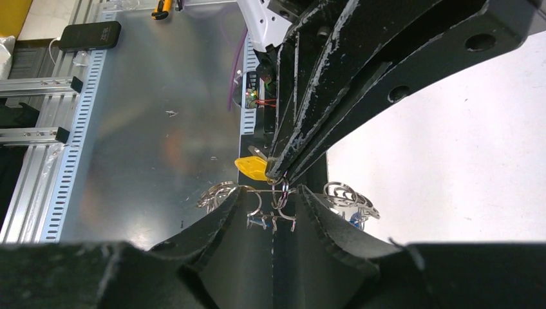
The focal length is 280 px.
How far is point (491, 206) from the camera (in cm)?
45.9
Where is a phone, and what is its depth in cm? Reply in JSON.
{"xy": [95, 35], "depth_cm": 66.0}
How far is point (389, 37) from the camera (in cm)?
9.7
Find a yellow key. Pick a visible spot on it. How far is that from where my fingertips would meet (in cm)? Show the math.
Where the fingertips would meet: at (271, 190), depth ≈ 14.9 cm
Yellow key: at (251, 165), depth ≈ 17.9 cm
Forward = object depth - fingertip depth = 17.9 - 14.9 = 3.0 cm
Right of the fingertips ≈ -1.3 cm
Down from the fingertips ≈ -1.2 cm
Distance = √(forward² + right² + down²) = √(3.0² + (-1.3)² + (-1.2)²) = 3.5 cm
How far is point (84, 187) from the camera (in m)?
0.546
